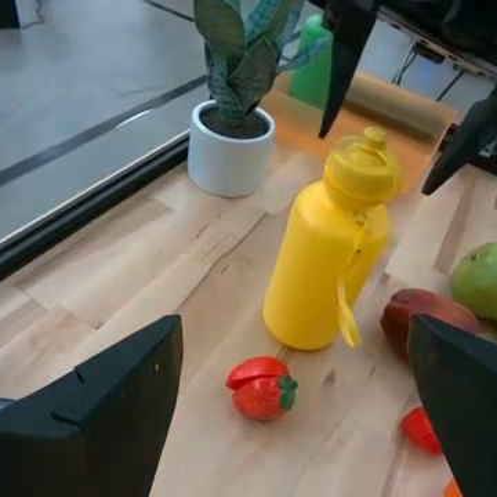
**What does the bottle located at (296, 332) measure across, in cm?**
It measures about 7.1 cm.

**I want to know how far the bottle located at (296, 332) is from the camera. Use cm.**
The bottle located at (296, 332) sits about 36.9 cm away.

